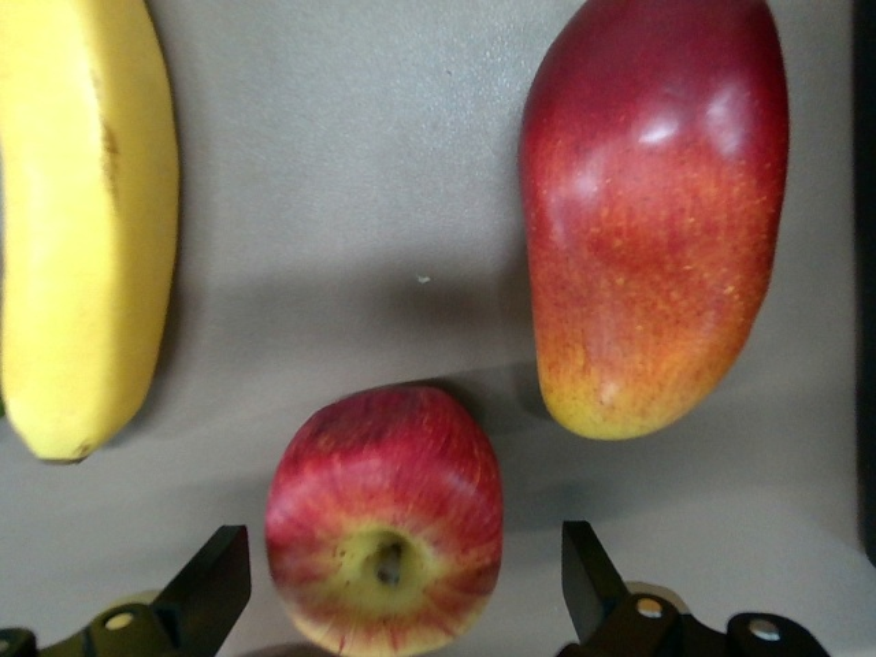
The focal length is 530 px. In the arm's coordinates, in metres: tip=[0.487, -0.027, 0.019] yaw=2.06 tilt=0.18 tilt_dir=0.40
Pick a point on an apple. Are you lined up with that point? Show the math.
Apple: pixel (385, 520)
Going straight down, the gripper lands at: (409, 535)
Offset right in the picture: about -0.002 m
Offset up in the picture: about 0.025 m
Picture right, in the arm's axes = (cos(yaw), sin(yaw)) = (cos(2.06), sin(2.06)) = (-0.470, 0.883)
Picture up, in the arm's axes = (-sin(yaw), cos(yaw)) = (-0.883, -0.470)
Move = offset right * picture right + offset up * picture up = -0.002 * (-0.470, 0.883) + 0.025 * (-0.883, -0.470) = (-0.021, -0.014) m
New position = tip + move = (0.487, -0.027) + (-0.021, -0.014) = (0.466, -0.041) m
Length of the move = sqrt((-0.021)^2 + (-0.014)^2) = 0.025 m
Lined up (within 0.02 m)? 0.025 >= 0.02, so no
